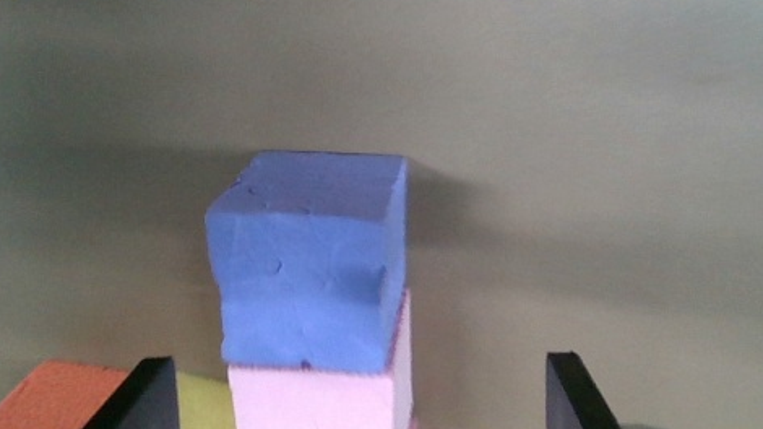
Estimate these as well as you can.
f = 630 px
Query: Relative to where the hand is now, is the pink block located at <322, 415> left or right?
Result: left
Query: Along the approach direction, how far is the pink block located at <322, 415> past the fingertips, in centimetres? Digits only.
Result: 5.7
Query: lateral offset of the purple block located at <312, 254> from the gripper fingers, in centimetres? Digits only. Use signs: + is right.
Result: -1.9
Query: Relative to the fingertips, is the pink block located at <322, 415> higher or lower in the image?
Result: lower
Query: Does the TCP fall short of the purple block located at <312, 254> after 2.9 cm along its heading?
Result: yes
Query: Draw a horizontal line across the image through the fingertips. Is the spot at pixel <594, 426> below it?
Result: yes
